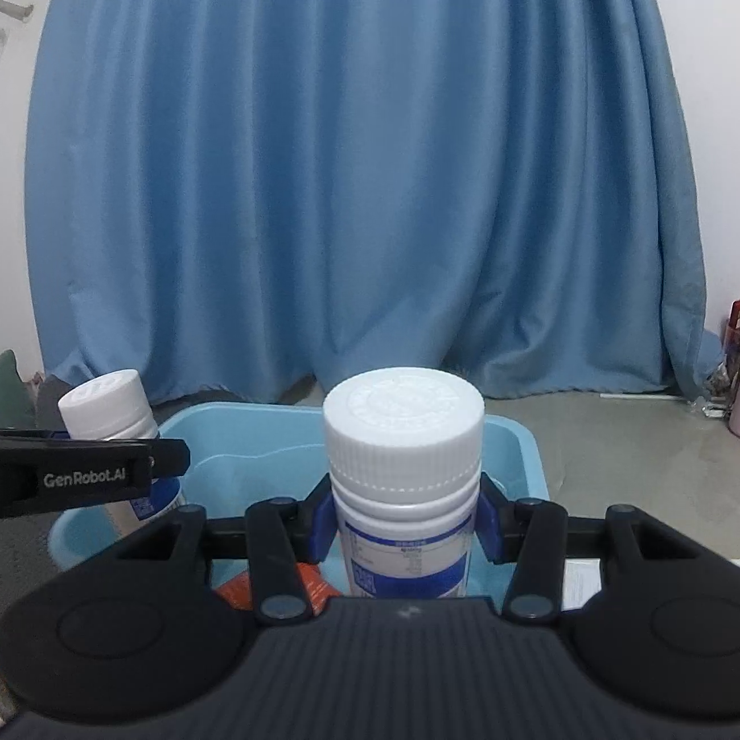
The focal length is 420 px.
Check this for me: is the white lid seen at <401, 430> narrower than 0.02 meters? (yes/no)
No
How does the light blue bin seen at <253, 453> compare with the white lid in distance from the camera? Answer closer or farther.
Farther
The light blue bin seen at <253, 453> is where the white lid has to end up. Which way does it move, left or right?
Left
